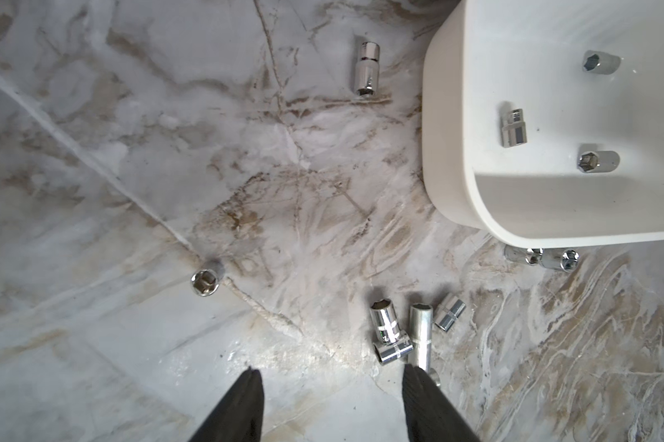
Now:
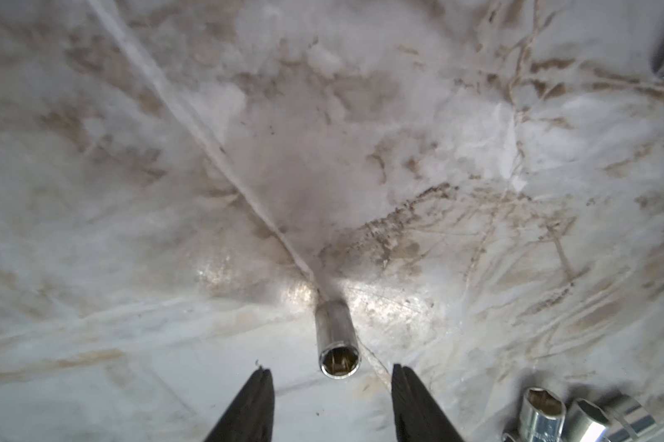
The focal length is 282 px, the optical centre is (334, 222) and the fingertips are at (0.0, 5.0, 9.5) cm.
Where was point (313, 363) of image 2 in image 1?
[206, 310]
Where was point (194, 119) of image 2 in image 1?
[98, 164]
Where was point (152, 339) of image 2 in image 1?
[84, 315]
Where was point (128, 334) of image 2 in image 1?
[67, 314]
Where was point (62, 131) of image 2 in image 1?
[18, 184]
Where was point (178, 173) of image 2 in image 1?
[92, 196]
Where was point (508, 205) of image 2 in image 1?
[304, 178]
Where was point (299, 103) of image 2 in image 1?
[159, 145]
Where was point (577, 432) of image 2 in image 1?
[417, 325]
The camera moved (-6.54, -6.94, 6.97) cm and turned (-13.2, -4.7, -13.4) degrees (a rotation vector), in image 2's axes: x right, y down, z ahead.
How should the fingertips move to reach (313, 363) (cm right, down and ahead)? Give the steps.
In image 1: (206, 310)
Lens distortion: small
Corrected for the turn = (206, 310) rotated by (13.2, 4.7, 13.4) degrees = (228, 214)
Shift in y = 214 - 363 = -149 px
Pixels from centre = 214 - 222 = -8 px
Depth = (focal length * move down - pixels from centre * move ahead) / shift = (282 * (-6.94) - (-8) * 6.97) / (-149) = (-1957.08 - (-55.76)) / (-149) = -1901.32 / (-149) = 12.8 cm
Right of the camera ~ -1.0 cm
Down from the camera ~ 6.0 cm
From the fingertips = (right, down, depth) - fingertips = (-1.0, 6.0, 12.8) - (0.0, 5.0, 9.5) = (-1.0, 1.0, 3.3) cm
Between the fingers? no
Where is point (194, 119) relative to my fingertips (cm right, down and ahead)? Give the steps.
In image 1: (98, 164)
Lens distortion: small
Corrected for the turn = (98, 164) rotated by (13.2, 4.7, 13.4) degrees = (142, 44)
Shift in y = 44 - 119 = -75 px
Pixels from centre = 44 - 222 = -178 px
Depth = (focal length * move down - pixels from centre * move ahead) / shift = (282 * (-6.94) - (-178) * 6.97) / (-75) = (-1957.08 - (-1240.66)) / (-75) = -716.42 / (-75) = 9.6 cm
Right of the camera ~ -4.8 cm
Down from the camera ~ -3.3 cm
From the fingertips = (right, down, depth) - fingertips = (-4.8, -3.3, 9.6) - (0.0, 5.0, 9.5) = (-4.8, -8.3, 0.1) cm
Between the fingers? no
